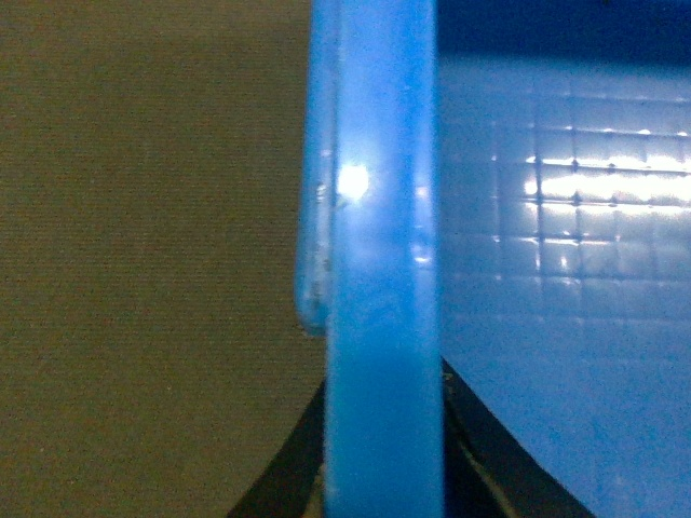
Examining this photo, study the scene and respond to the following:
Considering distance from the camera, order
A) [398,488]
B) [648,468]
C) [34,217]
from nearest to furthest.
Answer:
[398,488] → [648,468] → [34,217]

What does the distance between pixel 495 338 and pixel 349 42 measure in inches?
7.09

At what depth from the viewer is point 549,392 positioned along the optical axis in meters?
0.22

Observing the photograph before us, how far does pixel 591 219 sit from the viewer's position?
0.23 meters

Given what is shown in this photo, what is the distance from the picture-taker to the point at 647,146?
0.24m

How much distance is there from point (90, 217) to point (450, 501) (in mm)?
246

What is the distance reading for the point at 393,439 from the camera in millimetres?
62

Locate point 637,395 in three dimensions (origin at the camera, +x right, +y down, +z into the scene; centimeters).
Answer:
(14.2, 6.4, 21.8)

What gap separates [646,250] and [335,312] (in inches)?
9.17

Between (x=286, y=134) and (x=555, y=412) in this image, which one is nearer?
(x=555, y=412)

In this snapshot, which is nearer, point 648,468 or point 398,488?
point 398,488

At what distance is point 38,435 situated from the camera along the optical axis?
0.23m

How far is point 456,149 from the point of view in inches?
9.24

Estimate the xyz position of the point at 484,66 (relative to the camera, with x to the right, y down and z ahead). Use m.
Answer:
(0.073, -0.114, 0.244)

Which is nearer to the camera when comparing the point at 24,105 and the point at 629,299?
the point at 629,299

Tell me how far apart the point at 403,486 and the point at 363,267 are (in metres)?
0.03

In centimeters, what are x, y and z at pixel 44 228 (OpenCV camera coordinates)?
(-17.2, -2.3, 24.2)

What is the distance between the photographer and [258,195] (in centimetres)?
24.7

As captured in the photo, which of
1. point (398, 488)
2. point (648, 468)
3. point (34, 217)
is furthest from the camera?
point (34, 217)

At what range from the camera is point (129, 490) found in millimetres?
228

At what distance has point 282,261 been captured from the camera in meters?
0.24

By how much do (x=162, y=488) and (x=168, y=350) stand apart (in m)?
0.07

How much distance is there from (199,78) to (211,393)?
0.18m
